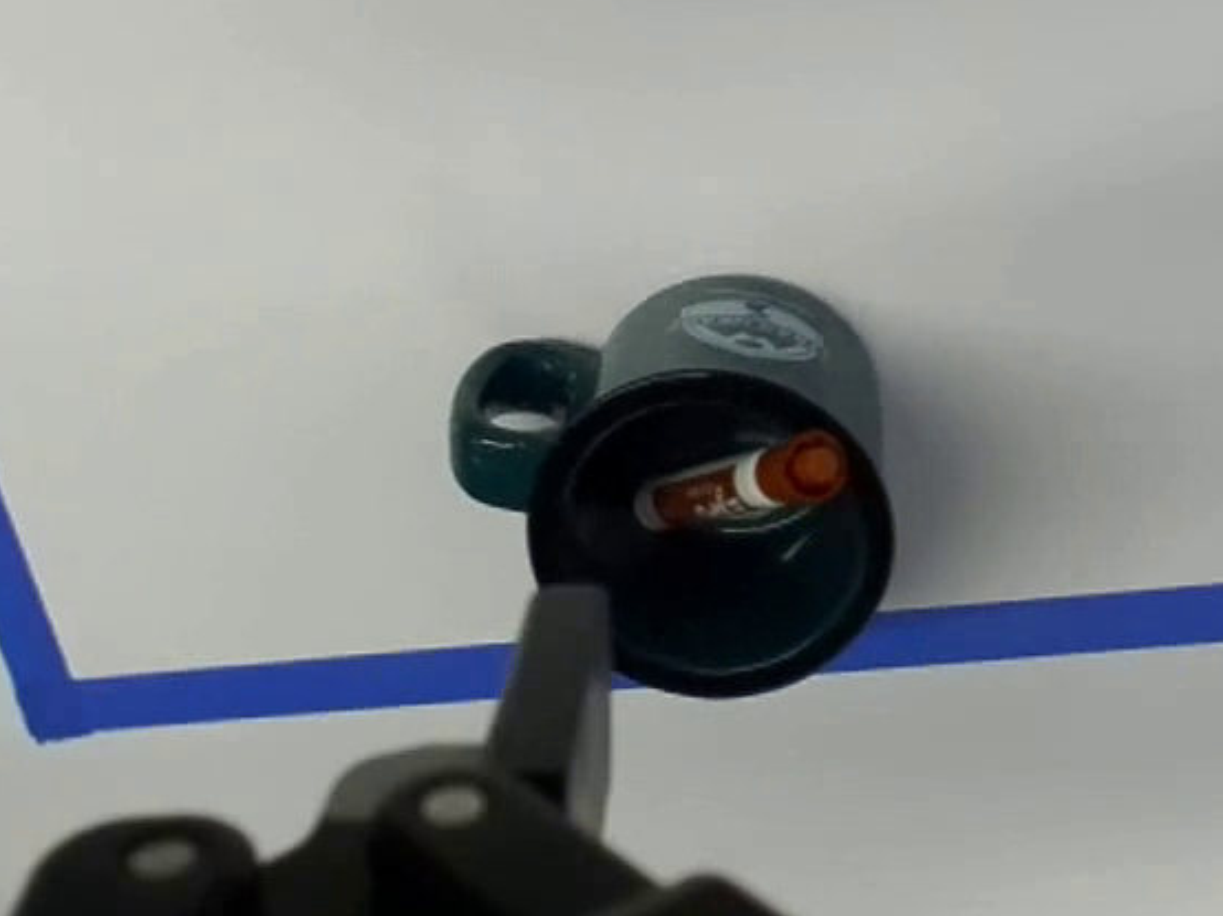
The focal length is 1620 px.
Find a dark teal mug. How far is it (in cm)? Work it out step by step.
Position in the image: (731, 367)
Endpoints: (527, 554), (878, 434)
Size in the image = sqrt((878 - 527)**2 + (554 - 434)**2) = 371 px
Actual size ~ 10.5 cm
Distance = focal length * actual size / size in the image = 1620 * 10.5 / 371 = 45.8 cm
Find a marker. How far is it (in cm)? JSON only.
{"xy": [780, 477], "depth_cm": 42.6}
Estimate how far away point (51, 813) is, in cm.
64.7
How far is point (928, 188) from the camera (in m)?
0.50
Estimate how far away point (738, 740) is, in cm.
59.9
